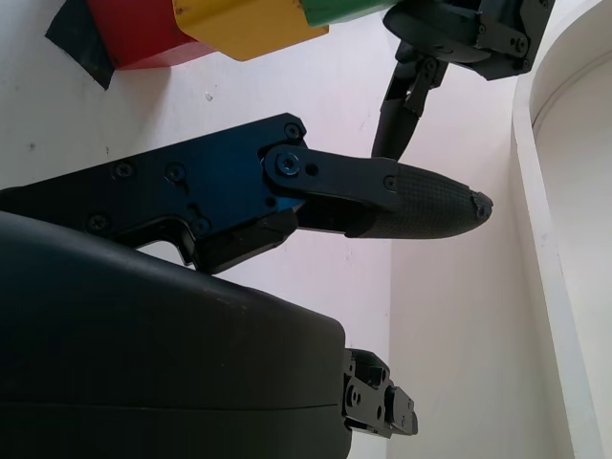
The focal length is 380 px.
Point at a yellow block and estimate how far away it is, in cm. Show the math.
Position in the image: (245, 29)
Edges: (183, 30), (327, 30)
Apparent span = 327 − 183 = 144 px
Actual span ≈ 5.9 cm
Distance from the camera = focal length × actual span ÷ apparent span = 380 × 5.9 ÷ 144 = 15.6 cm
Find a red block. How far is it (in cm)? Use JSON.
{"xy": [143, 37], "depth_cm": 15.9}
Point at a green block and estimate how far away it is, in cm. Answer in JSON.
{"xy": [340, 14], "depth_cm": 14.5}
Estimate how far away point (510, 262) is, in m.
0.723
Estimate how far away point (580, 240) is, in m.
0.727
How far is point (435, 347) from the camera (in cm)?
71.4
